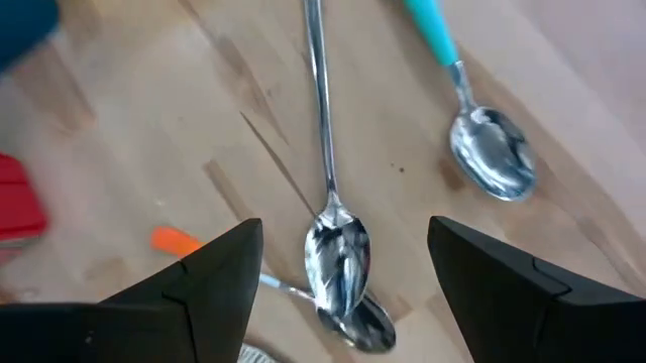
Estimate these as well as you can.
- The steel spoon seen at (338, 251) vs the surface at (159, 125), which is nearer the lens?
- The steel spoon seen at (338, 251) is closest.
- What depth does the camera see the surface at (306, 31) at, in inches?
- 8.4 inches or so.
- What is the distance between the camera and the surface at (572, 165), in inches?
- Close to 7.4 inches.
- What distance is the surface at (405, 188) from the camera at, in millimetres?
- Its depth is about 202 millimetres.
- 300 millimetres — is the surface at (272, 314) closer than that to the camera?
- Yes.
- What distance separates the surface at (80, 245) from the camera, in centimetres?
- 23.8 centimetres, roughly.
